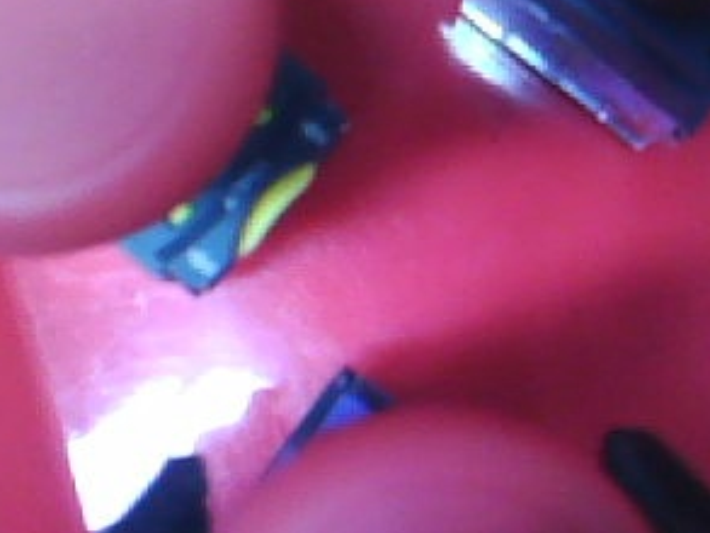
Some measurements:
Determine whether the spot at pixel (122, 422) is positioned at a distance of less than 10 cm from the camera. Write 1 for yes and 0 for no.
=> 0
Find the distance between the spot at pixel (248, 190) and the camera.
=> About 12.4 cm
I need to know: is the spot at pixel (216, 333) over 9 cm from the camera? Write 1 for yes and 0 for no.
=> 1
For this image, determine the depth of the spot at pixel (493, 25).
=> About 15.7 cm
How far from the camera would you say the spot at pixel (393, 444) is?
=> About 8.6 cm
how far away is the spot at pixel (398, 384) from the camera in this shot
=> About 16.4 cm
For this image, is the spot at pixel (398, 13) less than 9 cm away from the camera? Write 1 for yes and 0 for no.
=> 0
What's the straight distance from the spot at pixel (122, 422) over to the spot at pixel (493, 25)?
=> About 7.3 cm
